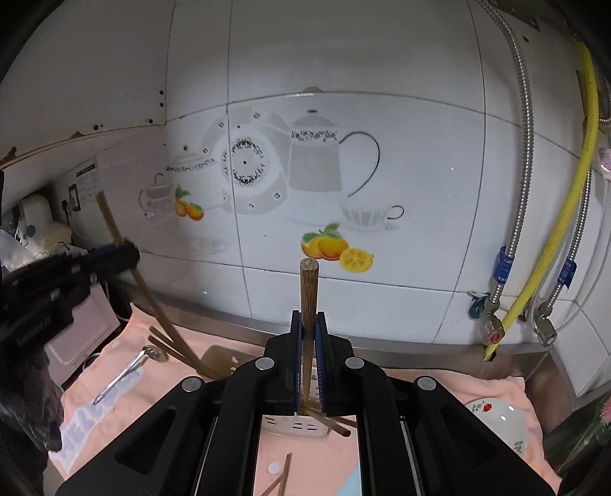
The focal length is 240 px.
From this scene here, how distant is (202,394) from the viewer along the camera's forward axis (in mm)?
62

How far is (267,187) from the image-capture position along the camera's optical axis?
0.30m

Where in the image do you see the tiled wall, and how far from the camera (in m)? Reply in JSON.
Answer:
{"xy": [382, 95], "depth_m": 0.208}

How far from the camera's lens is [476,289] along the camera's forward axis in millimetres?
280

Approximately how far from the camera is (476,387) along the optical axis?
0.981 ft

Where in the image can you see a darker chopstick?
(308, 290)

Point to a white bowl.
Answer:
[497, 424]

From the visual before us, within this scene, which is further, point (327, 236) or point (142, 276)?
point (142, 276)

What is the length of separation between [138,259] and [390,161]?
264 millimetres

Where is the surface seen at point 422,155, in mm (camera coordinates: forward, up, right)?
(228, 119, 135)

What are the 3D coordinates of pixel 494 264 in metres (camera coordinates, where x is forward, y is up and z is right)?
(0.256, -0.008, 0.271)

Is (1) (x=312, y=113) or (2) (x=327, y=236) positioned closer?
(1) (x=312, y=113)

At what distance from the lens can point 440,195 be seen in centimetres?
24.2

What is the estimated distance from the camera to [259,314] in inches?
16.15

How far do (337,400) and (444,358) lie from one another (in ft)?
1.19

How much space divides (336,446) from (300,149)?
44.2cm

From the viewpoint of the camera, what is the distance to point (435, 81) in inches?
7.03

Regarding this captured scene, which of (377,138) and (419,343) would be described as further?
(419,343)

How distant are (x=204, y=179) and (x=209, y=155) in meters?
0.04

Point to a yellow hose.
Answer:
(576,185)

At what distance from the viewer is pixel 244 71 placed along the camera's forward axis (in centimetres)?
22.6

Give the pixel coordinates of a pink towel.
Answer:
(439, 378)

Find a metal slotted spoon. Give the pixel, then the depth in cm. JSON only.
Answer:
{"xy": [153, 353], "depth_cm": 41.7}
